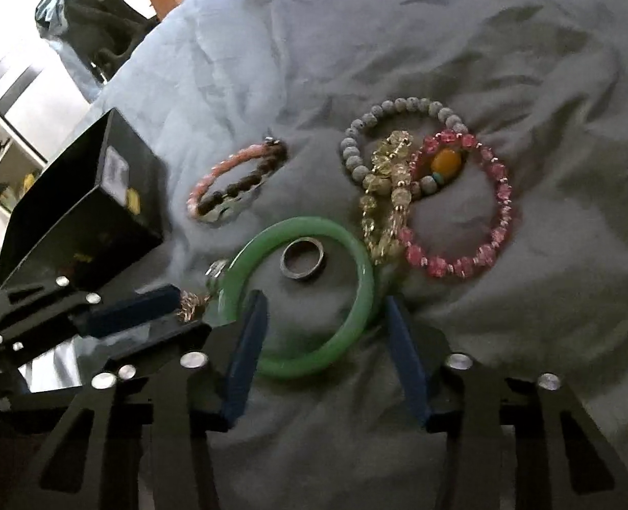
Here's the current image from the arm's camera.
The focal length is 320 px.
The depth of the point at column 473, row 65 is 13.8 cm.
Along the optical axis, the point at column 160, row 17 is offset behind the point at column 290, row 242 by 33.0 cm.
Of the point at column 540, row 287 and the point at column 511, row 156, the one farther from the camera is the point at column 511, row 156.
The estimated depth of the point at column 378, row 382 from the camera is 10.5 cm.
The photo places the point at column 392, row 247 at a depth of 12.4 cm.
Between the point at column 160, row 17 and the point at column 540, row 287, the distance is 77.0 cm.
